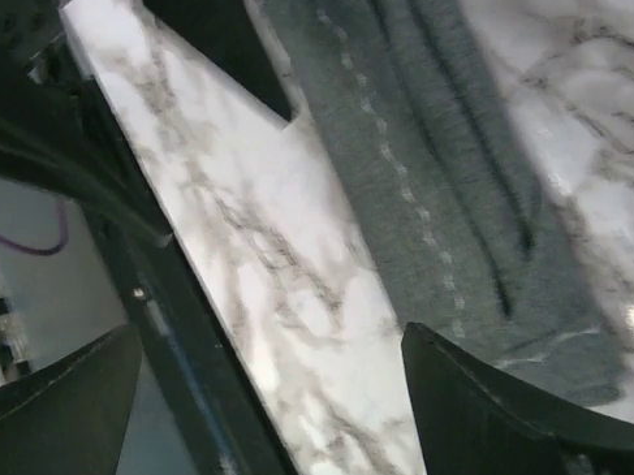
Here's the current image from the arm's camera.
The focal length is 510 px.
With the point at [207, 50] set to zero depth, the point at [552, 47] sits at 2.8 cm.
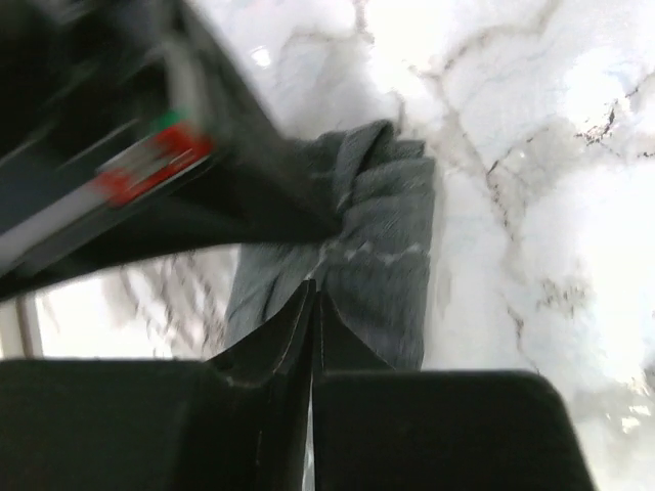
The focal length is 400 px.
With the point at [410, 53] set to zero depth, the point at [105, 356] sits at 6.7 cm.
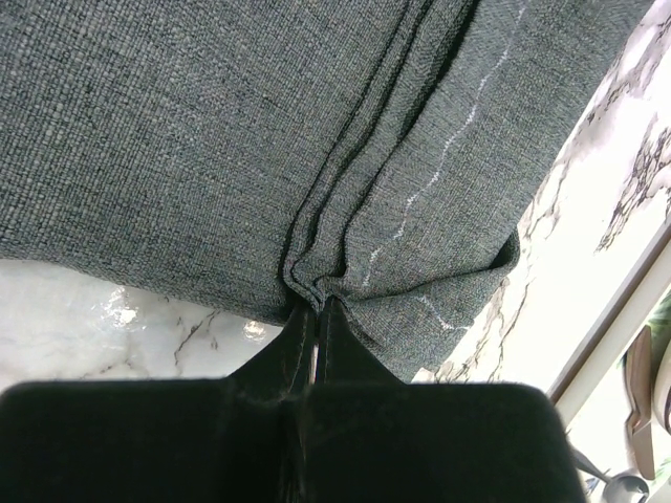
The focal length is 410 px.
With the point at [62, 80] set to zero depth, the point at [655, 139] sits at 10.8 cm.
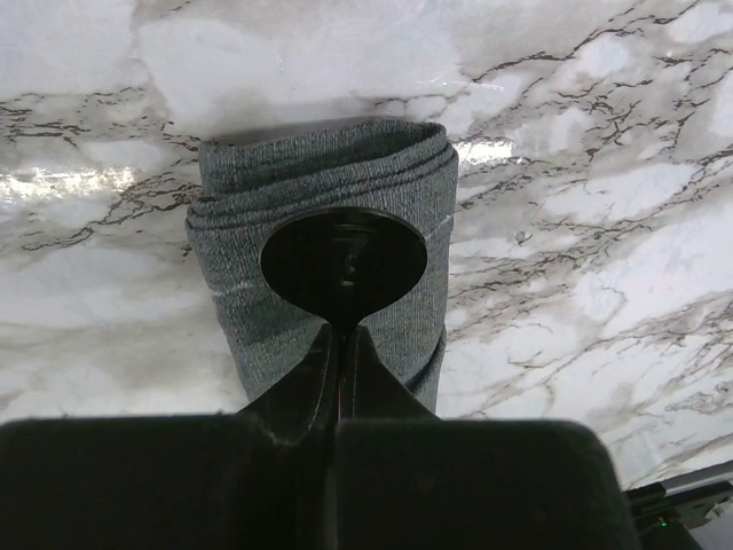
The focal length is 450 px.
With the point at [247, 197] set to zero depth, the point at [210, 317] sits at 3.4 cm.
